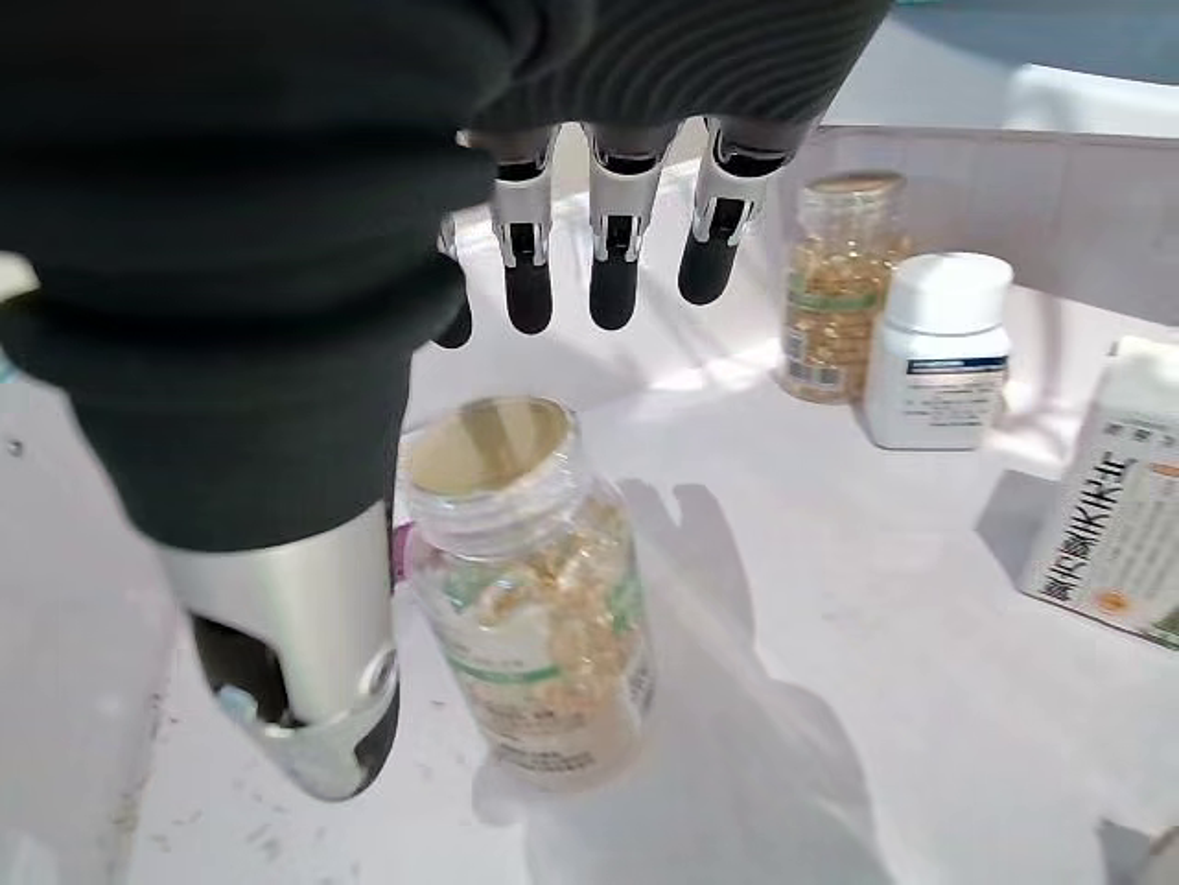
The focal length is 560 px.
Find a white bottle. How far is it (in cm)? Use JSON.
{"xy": [942, 353], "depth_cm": 20.7}
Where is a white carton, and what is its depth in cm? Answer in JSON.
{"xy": [1113, 507], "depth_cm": 14.2}
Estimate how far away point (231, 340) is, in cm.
4.8
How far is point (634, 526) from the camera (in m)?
0.228
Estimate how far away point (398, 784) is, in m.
0.165
